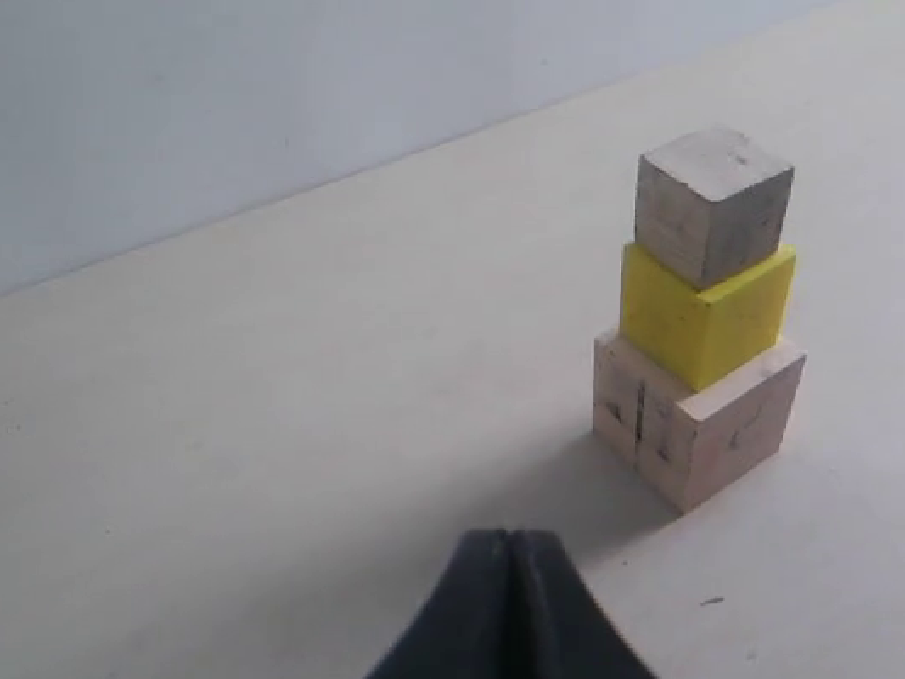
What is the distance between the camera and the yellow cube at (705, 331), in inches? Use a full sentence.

From where the picture was taken, the yellow cube at (705, 331) is about 15.6 inches away.

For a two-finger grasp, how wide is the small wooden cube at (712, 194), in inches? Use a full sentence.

In reality, the small wooden cube at (712, 194) is 2.7 inches wide.

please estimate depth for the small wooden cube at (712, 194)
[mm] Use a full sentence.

Looking through the camera, the small wooden cube at (712, 194) is about 358 millimeters away.

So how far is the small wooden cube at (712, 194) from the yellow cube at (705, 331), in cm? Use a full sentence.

As the crow flies, the small wooden cube at (712, 194) to the yellow cube at (705, 331) is 6.9 centimeters.

